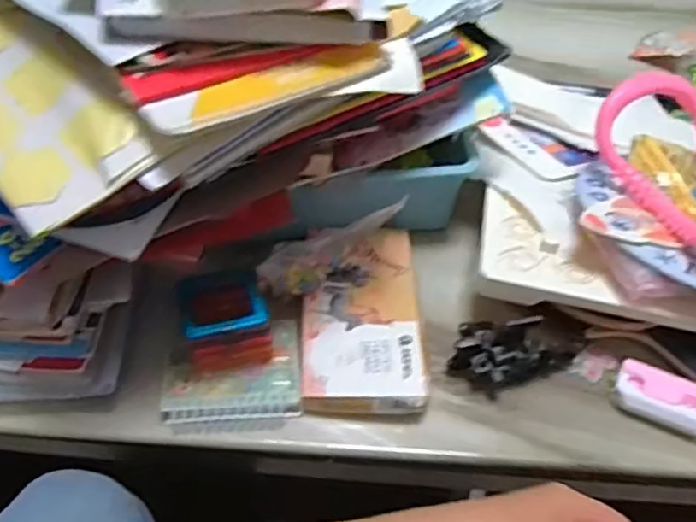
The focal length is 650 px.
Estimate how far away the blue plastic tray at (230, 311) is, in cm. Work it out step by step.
Edge pixels: (178, 306), (268, 307)
Physical size ≈ 6.9 cm
Apparent size = √((268 - 178)² + (307 - 306)²) = 90 px
Depth = focal length × physical size / apparent size = 650 × 6.9 / 90 = 49.8 cm
